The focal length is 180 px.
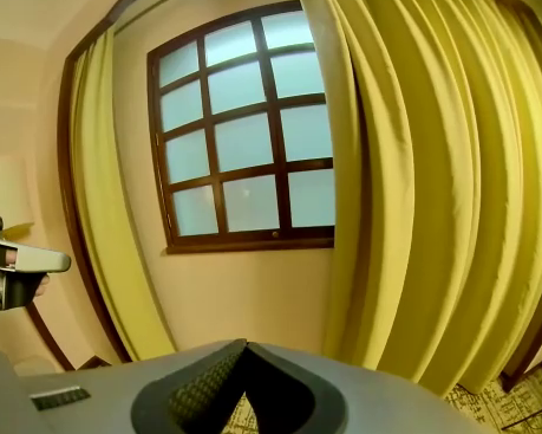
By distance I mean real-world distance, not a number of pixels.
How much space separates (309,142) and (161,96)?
0.729m

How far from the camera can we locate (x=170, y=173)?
2.473 ft

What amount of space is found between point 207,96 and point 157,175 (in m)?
0.424

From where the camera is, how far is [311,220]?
69.3 centimetres

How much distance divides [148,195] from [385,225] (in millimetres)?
987

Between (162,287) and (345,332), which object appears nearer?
(345,332)

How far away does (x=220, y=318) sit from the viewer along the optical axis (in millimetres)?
809

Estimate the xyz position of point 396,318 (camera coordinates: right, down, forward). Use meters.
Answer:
(0.484, 0.357, 0.540)

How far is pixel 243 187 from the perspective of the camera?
28.19 inches

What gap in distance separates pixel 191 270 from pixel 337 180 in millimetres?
740

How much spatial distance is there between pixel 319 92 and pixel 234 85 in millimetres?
333

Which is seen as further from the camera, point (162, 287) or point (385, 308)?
point (162, 287)

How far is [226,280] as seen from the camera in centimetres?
76.9

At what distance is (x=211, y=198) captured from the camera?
2.438ft

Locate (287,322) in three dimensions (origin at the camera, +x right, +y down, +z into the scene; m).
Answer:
(0.089, 0.491, 0.751)

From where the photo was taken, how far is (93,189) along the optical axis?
1.717ft

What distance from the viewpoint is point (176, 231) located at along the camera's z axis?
0.793 m

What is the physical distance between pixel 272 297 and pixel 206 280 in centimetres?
33.2

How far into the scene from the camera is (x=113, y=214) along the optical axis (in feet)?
2.026

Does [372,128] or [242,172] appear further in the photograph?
[242,172]

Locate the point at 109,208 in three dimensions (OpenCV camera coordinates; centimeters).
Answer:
(-69.3, -6.3, 59.5)
